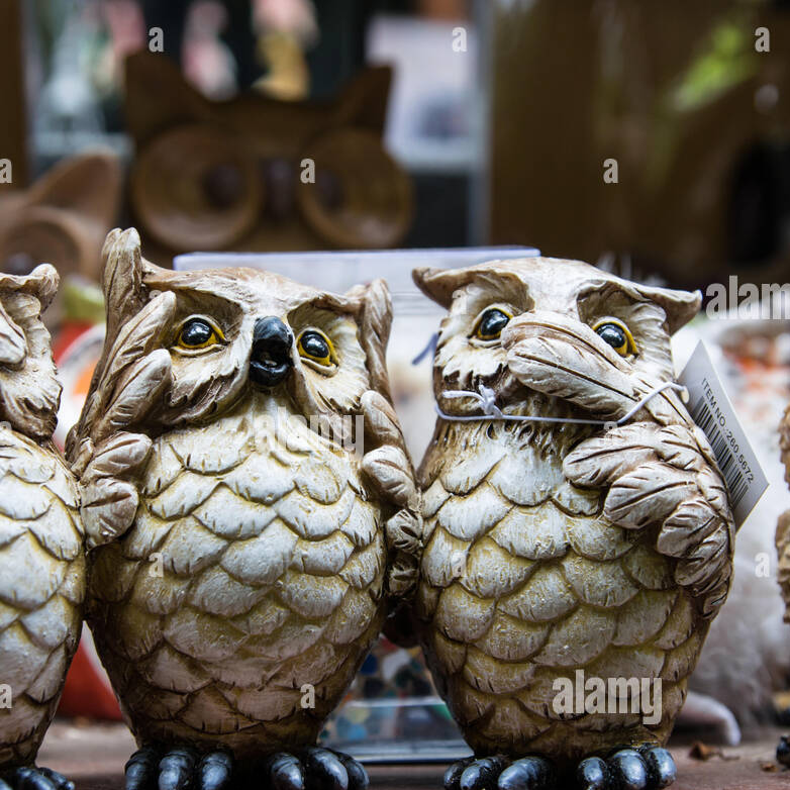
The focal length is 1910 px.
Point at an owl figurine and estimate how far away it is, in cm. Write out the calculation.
Pixel: (241, 520)
Edge pixels: (237, 268), (244, 784)
Size in pixels = sqrt((244 - 237)**2 + (784 - 268)**2) = 516 px
Real size ~ 9.6 cm
Distance from the camera = focal length * real size / size in pixels = 1910 * 9.6 / 516 = 35.5 cm
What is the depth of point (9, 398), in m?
0.345
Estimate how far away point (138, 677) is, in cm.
35.5
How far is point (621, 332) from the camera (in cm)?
37.2
